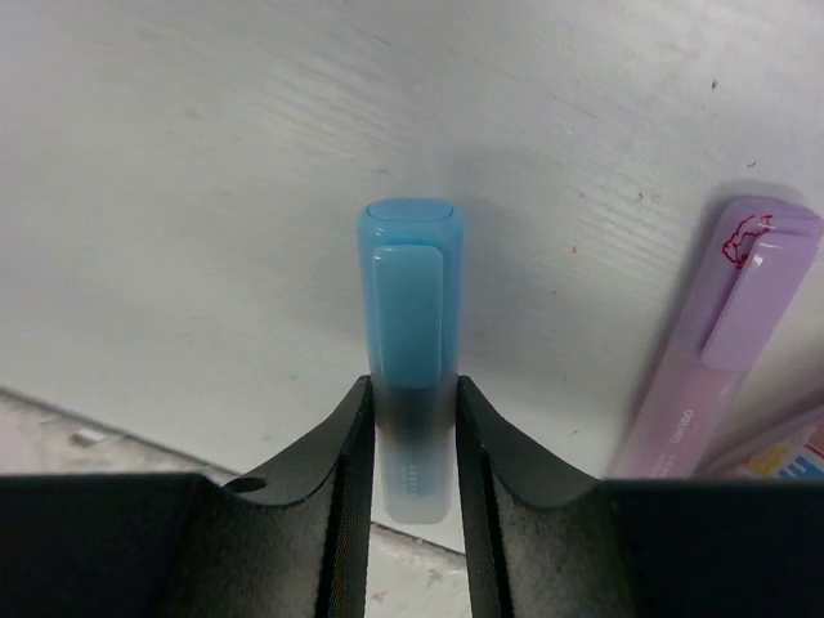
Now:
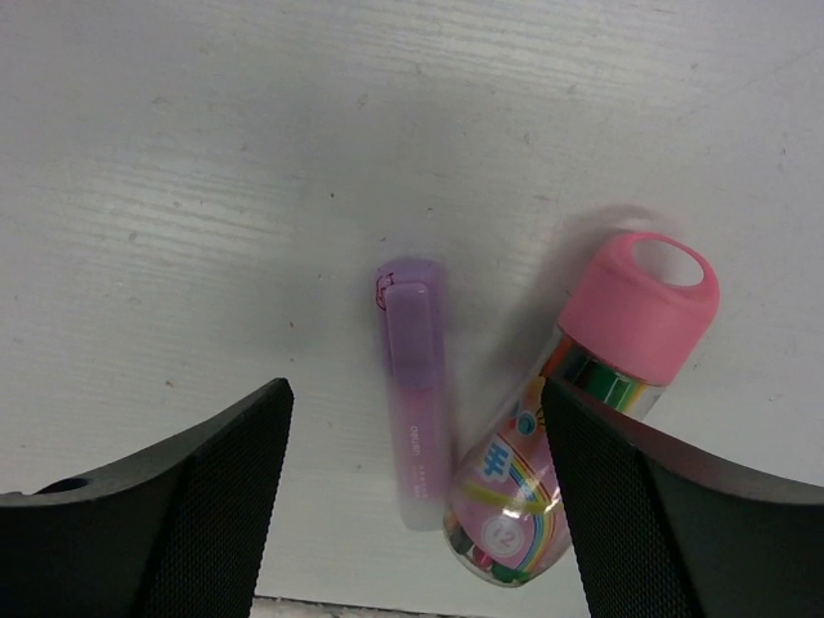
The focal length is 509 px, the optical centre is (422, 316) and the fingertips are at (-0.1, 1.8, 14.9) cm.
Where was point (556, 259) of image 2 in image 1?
out of view
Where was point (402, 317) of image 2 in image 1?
[768, 281]
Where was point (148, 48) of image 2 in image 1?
out of view
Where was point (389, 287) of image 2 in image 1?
[763, 236]
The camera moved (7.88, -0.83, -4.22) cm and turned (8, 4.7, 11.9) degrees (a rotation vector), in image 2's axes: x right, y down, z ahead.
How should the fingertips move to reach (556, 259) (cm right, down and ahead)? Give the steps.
Match in image 1: out of view, so can't triangulate
Estimated depth ~ 18.4 cm
Right of the camera = (x - centre x) * depth / focal length = (556 - 422) * 18.4 / 509 = 4.8 cm
Down from the camera = (y - centre y) * depth / focal length = (259 - 316) * 18.4 / 509 = -2.1 cm
From the fingertips = (right, down, depth) - fingertips = (4.8, -2.1, 18.4) - (-0.1, 1.8, 14.9) = (4.9, -3.9, 3.5) cm
Between the fingers? no
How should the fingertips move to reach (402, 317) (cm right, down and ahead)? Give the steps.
Match in image 1: (768, 281)
Lens distortion: small
Without the rotation = (768, 281) rotated by (-8, -4.7, -11.9) degrees = (701, 289)
Parallax in x = 701 - 402 = 299 px
Pixels from centre = 701 - 422 = 279 px
Depth = (focal length * move right - pixels from centre * move ahead) / parallax = (509 * 7.88 - 279 * (-4.22)) / 299 = (4010.92 - (-1177.38)) / 299 = 5188.3 / 299 = 17.4 cm
Right of the camera = (x - centre x) * depth / focal length = (402 - 422) * 17.4 / 509 = -0.7 cm
Down from the camera = (y - centre y) * depth / focal length = (317 - 316) * 17.4 / 509 = 0.0 cm
From the fingertips = (right, down, depth) - fingertips = (-0.7, 0.0, 17.4) - (-0.1, 1.8, 14.9) = (-0.6, -1.8, 2.5) cm
Between the fingers? no
